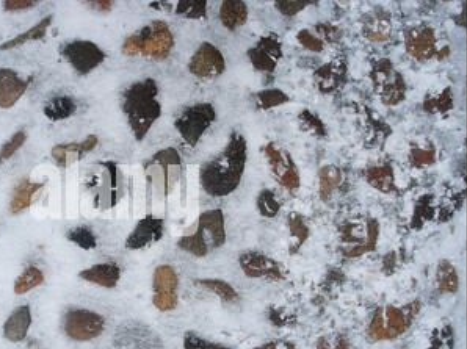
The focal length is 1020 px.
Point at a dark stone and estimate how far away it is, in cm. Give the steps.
Location: (226, 169)
Edge pixels: (210, 194), (243, 140)
Span in the image = sqrt((243 - 210)^2 + (194 - 140)^2) = 63 px
Physical span ≈ 13.0 cm
Depth = focal length * physical span / span in the image = 1020 * 13.0 / 63 = 210.5 cm
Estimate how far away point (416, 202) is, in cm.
216.3
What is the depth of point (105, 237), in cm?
206.7
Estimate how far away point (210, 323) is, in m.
2.11
